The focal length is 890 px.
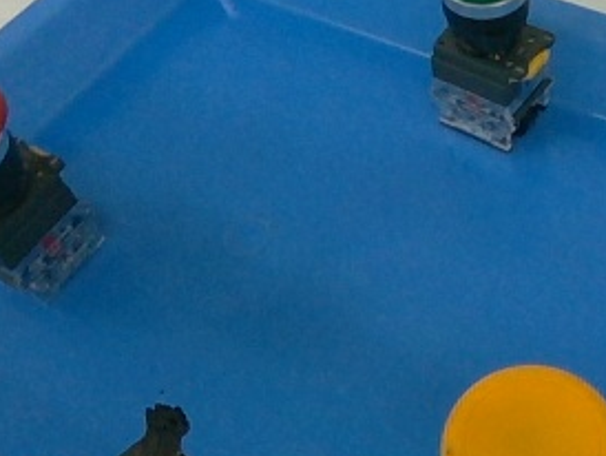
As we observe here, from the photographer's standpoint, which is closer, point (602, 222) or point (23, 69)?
point (602, 222)

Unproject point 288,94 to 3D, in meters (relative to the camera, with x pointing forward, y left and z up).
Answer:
(0.365, 0.005, 0.053)

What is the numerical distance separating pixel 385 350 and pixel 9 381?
12.3cm

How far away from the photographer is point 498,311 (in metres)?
0.28

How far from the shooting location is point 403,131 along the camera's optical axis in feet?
1.11

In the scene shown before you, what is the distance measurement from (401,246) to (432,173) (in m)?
0.03

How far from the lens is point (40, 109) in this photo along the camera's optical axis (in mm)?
382

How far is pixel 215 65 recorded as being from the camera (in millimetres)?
386

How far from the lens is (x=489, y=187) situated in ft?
1.03

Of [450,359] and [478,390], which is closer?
[478,390]

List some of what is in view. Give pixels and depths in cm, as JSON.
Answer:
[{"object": "domed yellow button", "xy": [534, 452], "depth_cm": 17.6}]

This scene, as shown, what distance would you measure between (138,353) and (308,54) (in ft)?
0.48

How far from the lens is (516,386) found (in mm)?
185

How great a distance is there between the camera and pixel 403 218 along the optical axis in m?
0.31

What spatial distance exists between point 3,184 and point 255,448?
0.11 m

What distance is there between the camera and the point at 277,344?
29.3 cm

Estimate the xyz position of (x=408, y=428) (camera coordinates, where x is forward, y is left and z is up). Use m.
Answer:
(0.264, -0.031, -0.060)
